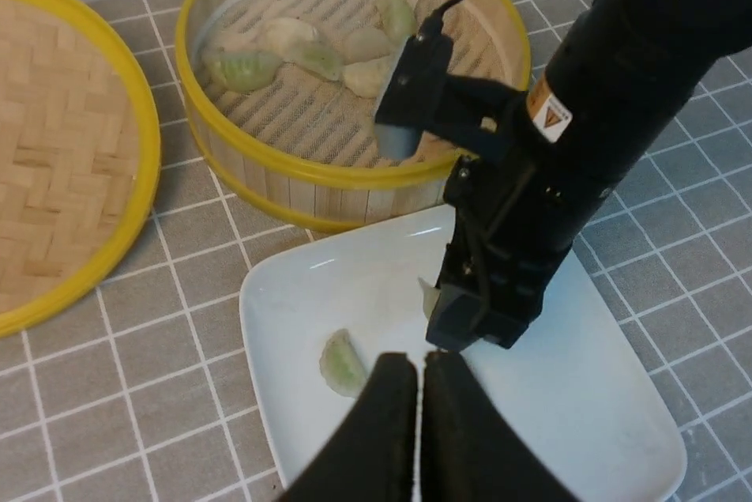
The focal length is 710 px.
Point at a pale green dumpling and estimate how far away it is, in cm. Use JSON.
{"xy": [342, 370], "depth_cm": 43.9}
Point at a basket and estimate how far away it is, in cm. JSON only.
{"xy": [303, 167], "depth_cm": 45.5}
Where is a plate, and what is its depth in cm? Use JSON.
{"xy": [566, 384], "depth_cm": 46.7}
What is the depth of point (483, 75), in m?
0.572
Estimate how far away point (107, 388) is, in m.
0.434
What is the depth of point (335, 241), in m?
0.481
